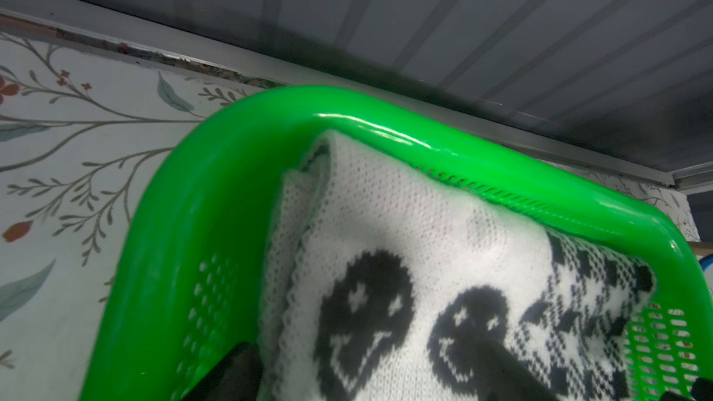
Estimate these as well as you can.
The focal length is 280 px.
Sideways move to line up with the basket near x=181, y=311, please. Answer in cm. Use signs: + is right. -5.3
distance from camera to the basket, in cm? 8.2
